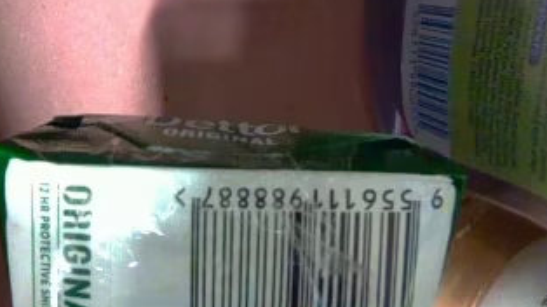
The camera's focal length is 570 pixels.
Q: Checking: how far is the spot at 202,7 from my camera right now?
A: The camera is 12.3 centimetres from the spot at 202,7.
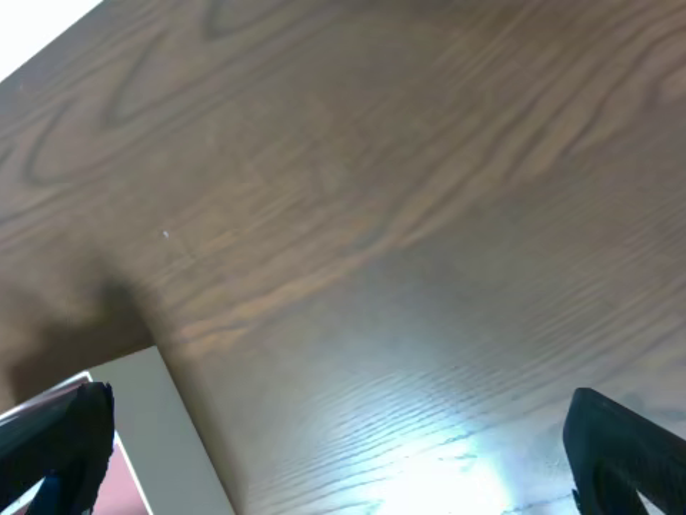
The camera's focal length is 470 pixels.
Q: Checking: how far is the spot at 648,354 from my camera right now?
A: The camera is 35.1 centimetres from the spot at 648,354.
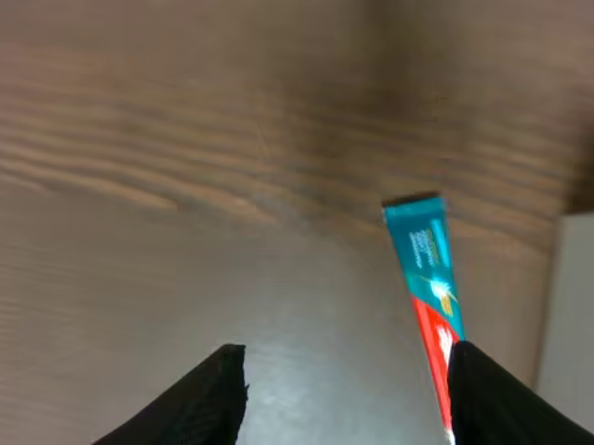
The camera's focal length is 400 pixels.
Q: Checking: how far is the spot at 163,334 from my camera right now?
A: The camera is 23.8 centimetres from the spot at 163,334.
